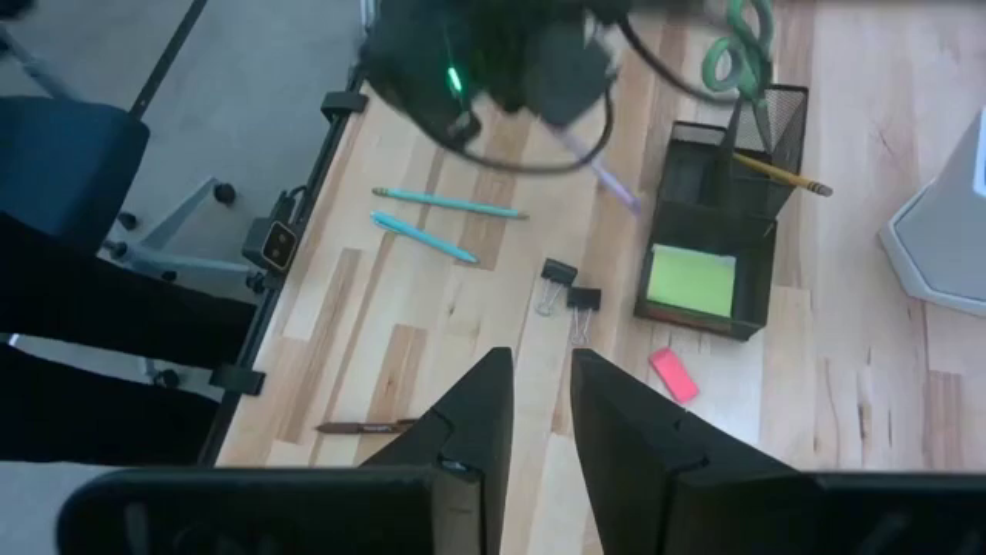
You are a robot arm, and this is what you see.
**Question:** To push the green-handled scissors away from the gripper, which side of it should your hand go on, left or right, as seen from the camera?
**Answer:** left

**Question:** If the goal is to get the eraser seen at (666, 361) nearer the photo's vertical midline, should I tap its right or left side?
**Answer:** right

